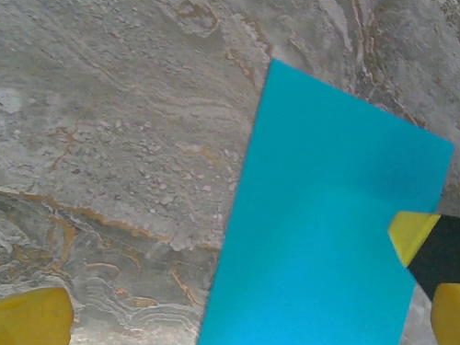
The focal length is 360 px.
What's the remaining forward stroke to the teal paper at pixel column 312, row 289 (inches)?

4.7 inches

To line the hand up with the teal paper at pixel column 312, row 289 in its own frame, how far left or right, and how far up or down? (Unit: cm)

4.4 centimetres right / 10.9 centimetres down

